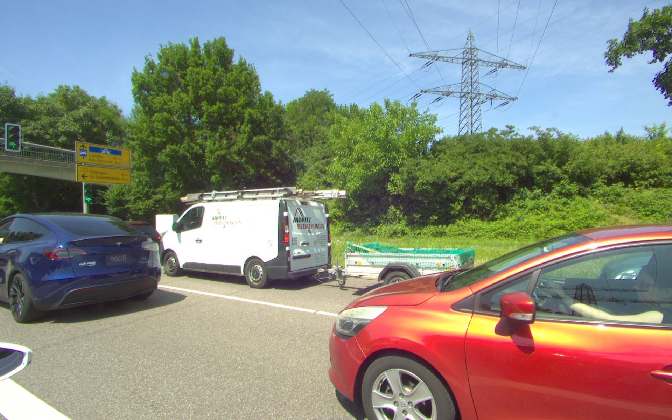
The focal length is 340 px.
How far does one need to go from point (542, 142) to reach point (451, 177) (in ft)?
16.8

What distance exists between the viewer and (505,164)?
16328 millimetres

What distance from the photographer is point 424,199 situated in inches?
702

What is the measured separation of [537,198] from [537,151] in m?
2.36

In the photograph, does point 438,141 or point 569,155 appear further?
point 438,141

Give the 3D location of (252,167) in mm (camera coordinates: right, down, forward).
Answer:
(-5698, -3245, 23476)

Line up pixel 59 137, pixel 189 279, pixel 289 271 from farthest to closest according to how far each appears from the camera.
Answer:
pixel 59 137
pixel 189 279
pixel 289 271

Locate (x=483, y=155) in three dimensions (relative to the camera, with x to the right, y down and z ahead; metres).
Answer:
(7.72, -3.07, 18.02)

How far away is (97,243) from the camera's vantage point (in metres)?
5.15

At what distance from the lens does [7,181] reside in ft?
114

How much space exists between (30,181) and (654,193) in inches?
1848

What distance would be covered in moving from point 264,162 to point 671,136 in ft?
79.1

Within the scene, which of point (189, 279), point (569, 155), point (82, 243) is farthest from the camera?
point (569, 155)

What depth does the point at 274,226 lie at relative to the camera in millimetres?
7293

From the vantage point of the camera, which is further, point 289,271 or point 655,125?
point 655,125

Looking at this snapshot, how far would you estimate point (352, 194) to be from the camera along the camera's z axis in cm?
2031

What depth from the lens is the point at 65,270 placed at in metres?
4.89

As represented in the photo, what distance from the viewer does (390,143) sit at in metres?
18.9

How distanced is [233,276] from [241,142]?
609 inches

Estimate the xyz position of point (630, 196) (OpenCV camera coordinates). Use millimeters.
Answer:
(14017, -900, 16351)

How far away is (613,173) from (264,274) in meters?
18.6

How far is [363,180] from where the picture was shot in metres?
19.5

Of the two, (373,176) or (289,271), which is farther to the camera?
(373,176)
